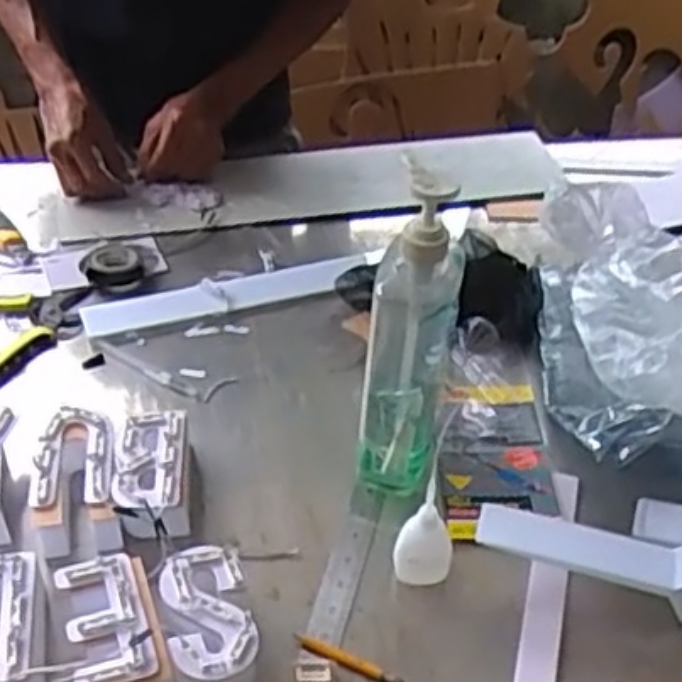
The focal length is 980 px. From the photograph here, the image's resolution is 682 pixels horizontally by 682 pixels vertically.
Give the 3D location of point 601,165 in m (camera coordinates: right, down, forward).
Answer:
(0.336, -0.223, 1.298)

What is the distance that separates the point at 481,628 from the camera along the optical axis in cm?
74.1

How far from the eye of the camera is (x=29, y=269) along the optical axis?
3.533 feet

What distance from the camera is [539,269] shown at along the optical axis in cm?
106.9

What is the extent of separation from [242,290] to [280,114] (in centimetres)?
45.2

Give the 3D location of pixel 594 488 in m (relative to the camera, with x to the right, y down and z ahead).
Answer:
(0.222, 0.131, 0.855)

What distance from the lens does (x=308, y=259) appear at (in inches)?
43.31

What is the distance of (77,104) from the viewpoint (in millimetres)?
1164

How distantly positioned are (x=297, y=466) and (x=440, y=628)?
0.657 ft

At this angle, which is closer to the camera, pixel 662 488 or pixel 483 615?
pixel 483 615

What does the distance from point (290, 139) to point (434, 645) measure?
817 millimetres

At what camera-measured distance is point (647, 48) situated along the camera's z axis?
2.056 meters

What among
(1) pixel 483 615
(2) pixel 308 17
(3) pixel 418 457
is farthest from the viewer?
(2) pixel 308 17

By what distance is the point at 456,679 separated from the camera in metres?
0.707

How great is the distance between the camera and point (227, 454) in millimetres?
898

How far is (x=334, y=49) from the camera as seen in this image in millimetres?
1914

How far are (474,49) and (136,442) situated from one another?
1.387m

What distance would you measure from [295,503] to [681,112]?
168.7cm

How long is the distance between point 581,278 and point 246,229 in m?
0.386

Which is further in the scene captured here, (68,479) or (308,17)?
(308,17)

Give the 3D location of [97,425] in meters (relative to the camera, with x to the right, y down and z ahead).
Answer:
(-0.209, 0.074, 0.832)

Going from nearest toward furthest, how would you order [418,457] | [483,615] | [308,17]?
[483,615], [418,457], [308,17]
